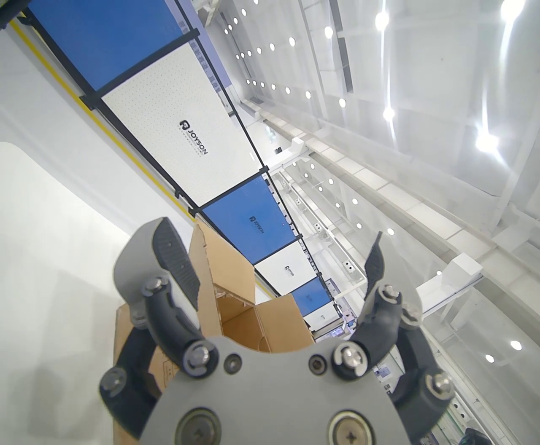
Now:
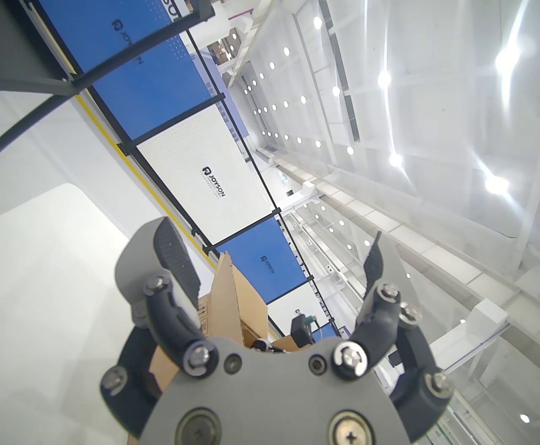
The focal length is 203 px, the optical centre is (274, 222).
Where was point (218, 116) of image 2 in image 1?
[195, 60]
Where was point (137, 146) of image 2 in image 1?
[102, 97]
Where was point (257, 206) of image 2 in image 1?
[244, 165]
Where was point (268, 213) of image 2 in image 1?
[255, 172]
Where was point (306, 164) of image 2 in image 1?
[295, 119]
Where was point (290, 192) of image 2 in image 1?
[278, 149]
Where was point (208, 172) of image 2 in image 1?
[186, 126]
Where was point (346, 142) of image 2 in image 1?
[338, 93]
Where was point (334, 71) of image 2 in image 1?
[327, 8]
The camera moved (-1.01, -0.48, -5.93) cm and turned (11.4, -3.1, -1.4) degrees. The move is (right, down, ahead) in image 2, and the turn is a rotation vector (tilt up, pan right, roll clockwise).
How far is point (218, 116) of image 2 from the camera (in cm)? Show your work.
Match in image 1: (195, 60)
Lens distortion: too large to triangulate
Depth ≈ 220.7 cm
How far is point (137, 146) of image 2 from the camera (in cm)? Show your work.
Match in image 1: (102, 97)
Lens distortion: too large to triangulate
Depth ≈ 216.1 cm
